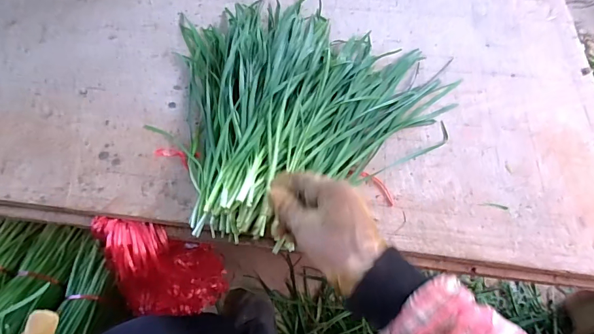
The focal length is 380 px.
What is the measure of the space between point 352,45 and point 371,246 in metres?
0.436

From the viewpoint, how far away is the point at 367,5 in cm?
69.7

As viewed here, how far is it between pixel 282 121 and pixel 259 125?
1.07 inches

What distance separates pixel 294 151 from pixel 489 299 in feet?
1.917

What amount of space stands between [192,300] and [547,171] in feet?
1.632

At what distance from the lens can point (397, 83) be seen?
0.577 meters

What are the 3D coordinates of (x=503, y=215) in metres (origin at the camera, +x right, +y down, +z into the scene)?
(0.246, 0.058, 0.441)

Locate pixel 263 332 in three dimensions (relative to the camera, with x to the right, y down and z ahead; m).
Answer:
(-0.061, 0.307, 0.688)

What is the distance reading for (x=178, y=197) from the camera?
1.539 feet

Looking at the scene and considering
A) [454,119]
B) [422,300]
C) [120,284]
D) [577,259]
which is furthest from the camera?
[454,119]

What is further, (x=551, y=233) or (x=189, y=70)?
(x=189, y=70)

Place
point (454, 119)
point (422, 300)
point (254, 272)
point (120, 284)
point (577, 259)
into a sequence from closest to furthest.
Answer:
point (422, 300), point (577, 259), point (120, 284), point (454, 119), point (254, 272)

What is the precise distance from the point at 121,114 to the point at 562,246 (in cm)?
59.4

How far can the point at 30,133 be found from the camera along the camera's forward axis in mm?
537

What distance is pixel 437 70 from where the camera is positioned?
0.593 m

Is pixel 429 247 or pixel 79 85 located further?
pixel 79 85

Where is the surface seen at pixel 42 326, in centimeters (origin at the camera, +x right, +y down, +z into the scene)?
(-14.5, 9.2, 21.6)

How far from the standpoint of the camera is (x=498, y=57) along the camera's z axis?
603 mm

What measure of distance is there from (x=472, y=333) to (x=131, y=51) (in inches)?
24.89

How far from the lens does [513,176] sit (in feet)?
1.551

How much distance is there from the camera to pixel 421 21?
65.9 cm

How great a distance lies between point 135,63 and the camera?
2.037 feet

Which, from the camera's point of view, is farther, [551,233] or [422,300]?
[551,233]
